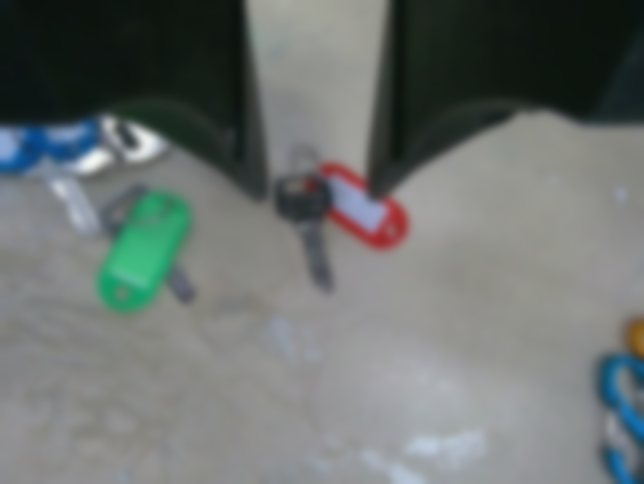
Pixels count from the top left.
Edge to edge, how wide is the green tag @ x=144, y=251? 2.2 cm.
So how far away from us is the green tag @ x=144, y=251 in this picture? 15.0 cm.
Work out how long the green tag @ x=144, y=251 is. 4.8 cm.
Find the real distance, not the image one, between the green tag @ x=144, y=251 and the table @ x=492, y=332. 14.6 cm.
